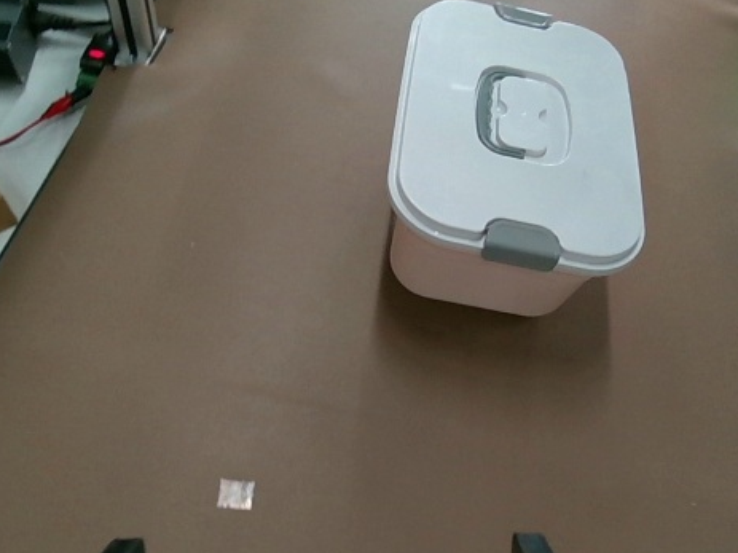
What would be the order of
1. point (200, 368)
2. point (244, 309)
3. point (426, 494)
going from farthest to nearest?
point (244, 309) → point (200, 368) → point (426, 494)

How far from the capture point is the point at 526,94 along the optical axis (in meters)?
0.620

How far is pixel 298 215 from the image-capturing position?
27.38 inches

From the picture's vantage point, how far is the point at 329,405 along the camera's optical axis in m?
0.580

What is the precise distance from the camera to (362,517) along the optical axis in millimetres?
528

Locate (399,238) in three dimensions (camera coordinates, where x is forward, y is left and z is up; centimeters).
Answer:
(59.3, -2.9, 3.6)

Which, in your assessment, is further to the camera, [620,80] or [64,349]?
[620,80]

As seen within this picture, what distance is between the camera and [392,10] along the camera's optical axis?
36.29 inches

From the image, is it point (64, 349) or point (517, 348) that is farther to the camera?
point (517, 348)

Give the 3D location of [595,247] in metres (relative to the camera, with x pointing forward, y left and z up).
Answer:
(0.530, -0.194, 0.024)

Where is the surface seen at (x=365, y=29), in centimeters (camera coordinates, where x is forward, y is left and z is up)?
(88.8, 0.4, 34.6)

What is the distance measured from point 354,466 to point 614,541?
0.810 feet

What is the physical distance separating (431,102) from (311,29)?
1.164ft

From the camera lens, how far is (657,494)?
1.888 ft

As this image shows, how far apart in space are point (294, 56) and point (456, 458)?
563 millimetres

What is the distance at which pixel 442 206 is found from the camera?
0.530 m

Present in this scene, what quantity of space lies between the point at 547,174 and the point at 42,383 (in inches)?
19.53

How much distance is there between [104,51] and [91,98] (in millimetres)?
62

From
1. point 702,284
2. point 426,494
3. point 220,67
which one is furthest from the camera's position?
point 220,67

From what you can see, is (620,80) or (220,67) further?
(220,67)

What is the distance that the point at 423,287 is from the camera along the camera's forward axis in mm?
625

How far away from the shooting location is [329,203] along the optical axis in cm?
71.2

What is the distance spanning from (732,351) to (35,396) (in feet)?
2.349
